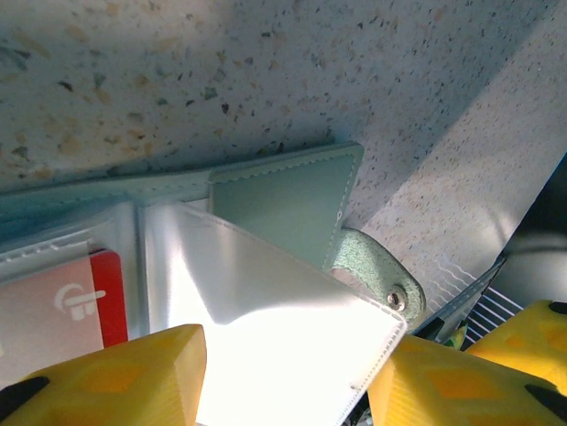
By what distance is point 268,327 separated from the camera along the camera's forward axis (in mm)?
92

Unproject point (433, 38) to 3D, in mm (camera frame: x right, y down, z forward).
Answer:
(53, -62, 126)

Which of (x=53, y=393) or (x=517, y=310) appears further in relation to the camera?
(x=517, y=310)

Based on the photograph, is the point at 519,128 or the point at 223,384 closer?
the point at 223,384

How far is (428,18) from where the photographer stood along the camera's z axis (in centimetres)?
11.8

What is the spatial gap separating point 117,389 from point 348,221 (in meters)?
0.11

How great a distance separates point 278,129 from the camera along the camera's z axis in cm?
9.9

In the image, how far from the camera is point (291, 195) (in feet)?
0.36

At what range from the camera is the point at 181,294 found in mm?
94

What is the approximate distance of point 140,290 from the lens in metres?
0.09

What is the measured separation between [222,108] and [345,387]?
77 mm

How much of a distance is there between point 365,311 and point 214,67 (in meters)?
0.06

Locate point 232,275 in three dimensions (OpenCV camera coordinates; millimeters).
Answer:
(-13, 15, 88)

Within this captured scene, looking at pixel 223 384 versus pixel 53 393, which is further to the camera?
pixel 223 384

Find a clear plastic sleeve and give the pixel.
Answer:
[262,306]

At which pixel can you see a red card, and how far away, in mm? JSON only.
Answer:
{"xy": [51, 311], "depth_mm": 68}

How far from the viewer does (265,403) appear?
10.5 centimetres

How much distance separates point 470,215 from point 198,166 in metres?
0.26

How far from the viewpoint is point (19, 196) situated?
0.06 metres
